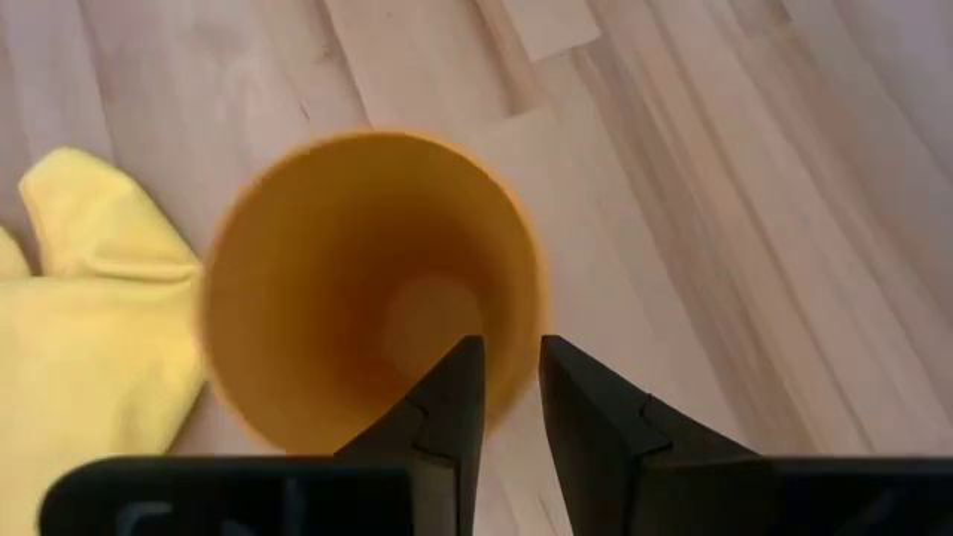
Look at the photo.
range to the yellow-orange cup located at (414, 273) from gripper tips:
11.7 cm.
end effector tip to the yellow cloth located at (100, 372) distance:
20.6 cm.
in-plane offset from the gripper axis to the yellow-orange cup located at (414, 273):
3.7 cm to the left; 2.2 cm down.
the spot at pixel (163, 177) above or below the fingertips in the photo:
Above.
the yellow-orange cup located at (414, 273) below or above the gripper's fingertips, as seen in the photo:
Above.
